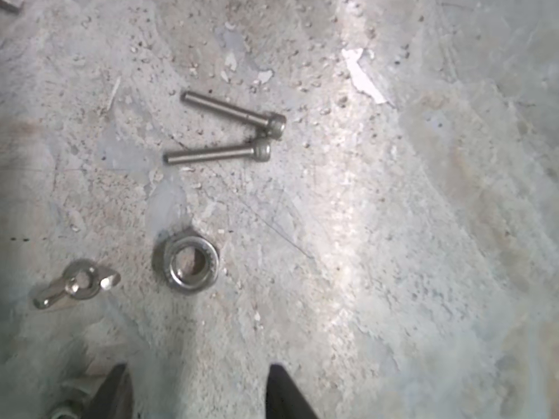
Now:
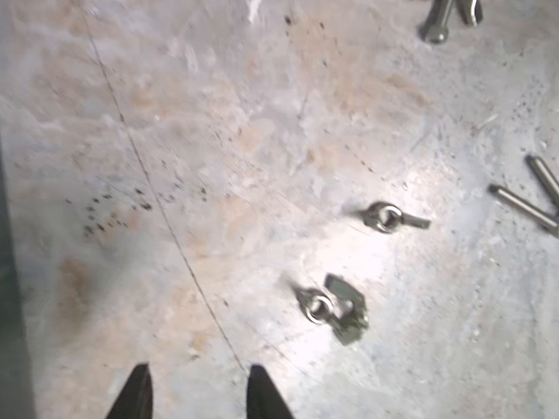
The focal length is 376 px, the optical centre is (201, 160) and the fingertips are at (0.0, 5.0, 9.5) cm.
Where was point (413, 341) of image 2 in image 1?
[196, 375]
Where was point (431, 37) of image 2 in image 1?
out of view
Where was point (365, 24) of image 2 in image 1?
out of view
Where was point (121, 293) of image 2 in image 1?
out of view
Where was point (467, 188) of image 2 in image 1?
[142, 179]
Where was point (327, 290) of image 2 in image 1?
[68, 394]
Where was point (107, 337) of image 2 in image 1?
out of view
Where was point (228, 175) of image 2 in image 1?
out of view
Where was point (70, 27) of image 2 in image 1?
out of view
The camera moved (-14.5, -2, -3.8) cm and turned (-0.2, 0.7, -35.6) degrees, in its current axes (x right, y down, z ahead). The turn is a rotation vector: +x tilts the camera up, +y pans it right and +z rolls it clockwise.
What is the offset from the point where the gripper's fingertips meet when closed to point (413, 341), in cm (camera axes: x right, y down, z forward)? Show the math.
In image 1: (196, 375)
Lens distortion: small
Without the rotation = (196, 375) rotated by (0.2, -0.7, 35.6) degrees = (68, 329)
Parallax in x = 68 − 413 = -345 px
Pixels from centre = 68 − 201 = -133 px
Depth = (focal length × move right − pixels from centre × move ahead) ÷ parallax = (376 × (-14.5) − (-133) × (-3.8)) ÷ (-345) = (-5452 − 505.4) ÷ (-345) = -5957.4 ÷ (-345) = 17.3 cm
Right of the camera ≈ 9.8 cm
Down from the camera ≈ 7.8 cm
Offset = (right, down, depth) − fingertips = (9.8, 7.8, 17.3) − (0.0, 5.0, 9.5) = (9.8, 2.8, 7.8) cm
Between the fingers? no
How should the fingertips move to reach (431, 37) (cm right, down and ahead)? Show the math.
In image 1: out of view, so can't triangulate
Estimated depth ≈ 16.8 cm
Right of the camera ≈ 10.3 cm
Down from the camera ≈ -5.2 cm
Offset = (right, down, depth) − fingertips = (10.3, -5.2, 16.8) − (0.0, 5.0, 9.5) = (10.3, -10.2, 7.3) cm
Between the fingers? no
